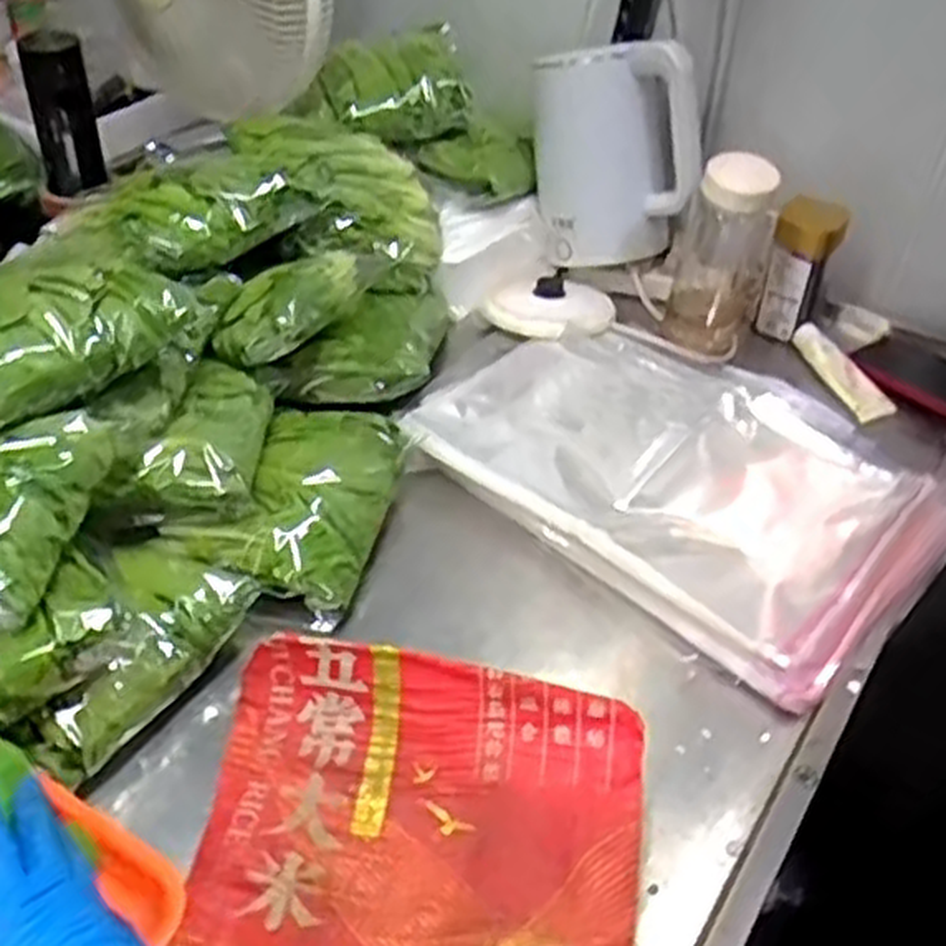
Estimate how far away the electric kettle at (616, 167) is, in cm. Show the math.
Edges: (616, 43), (616, 265)
True span ~ 26.5 cm
Apparent span = 265 - 43 = 222 px
Focal length ~ 1000 px
Distance = focal length * true span / apparent span = 1000 * 26.5 / 222 = 119.4 cm
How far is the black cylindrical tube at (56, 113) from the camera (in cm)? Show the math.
Edges: (43, 28), (78, 193)
True span ~ 19.9 cm
Apparent span = sqrt((78 - 43)**2 + (193 - 28)**2) = 169 px
Distance = focal length * true span / apparent span = 1000 * 19.9 / 169 = 117.8 cm
